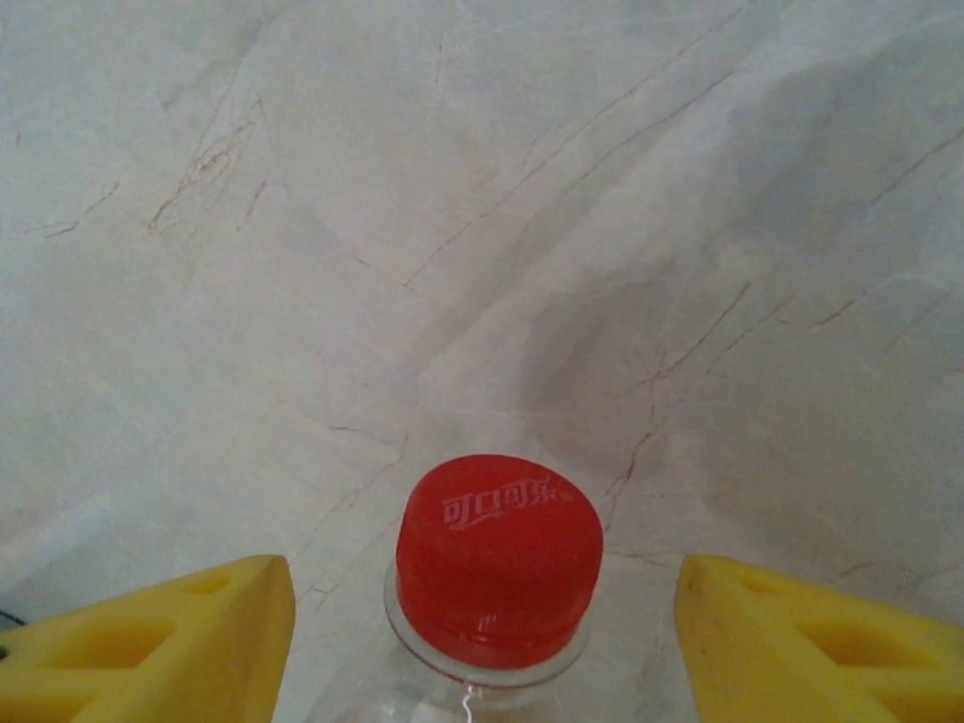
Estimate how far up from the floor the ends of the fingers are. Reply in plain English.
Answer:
The fingertips are 3.2 cm off the floor.
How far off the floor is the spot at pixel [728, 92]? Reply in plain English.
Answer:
Measured up from the floor, the spot at pixel [728, 92] is at 0.0 cm.
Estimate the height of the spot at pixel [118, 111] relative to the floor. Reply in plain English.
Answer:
Measured up from the floor, the spot at pixel [118, 111] is at 0.0 cm.
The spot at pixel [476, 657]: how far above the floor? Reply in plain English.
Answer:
The spot at pixel [476, 657] is 4.6 cm above the floor.
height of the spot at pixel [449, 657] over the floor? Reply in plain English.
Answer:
Relative to the floor, the height of the spot at pixel [449, 657] is 4.6 cm.
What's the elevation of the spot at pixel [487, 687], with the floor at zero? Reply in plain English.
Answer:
Measured up from the floor, the spot at pixel [487, 687] is at 4.5 cm.
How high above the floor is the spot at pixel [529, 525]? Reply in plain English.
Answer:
The spot at pixel [529, 525] is 3.4 cm above the floor.
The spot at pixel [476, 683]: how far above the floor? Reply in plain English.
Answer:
Relative to the floor, the height of the spot at pixel [476, 683] is 4.6 cm.
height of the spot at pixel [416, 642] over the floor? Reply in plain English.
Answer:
Measured up from the floor, the spot at pixel [416, 642] is at 4.6 cm.
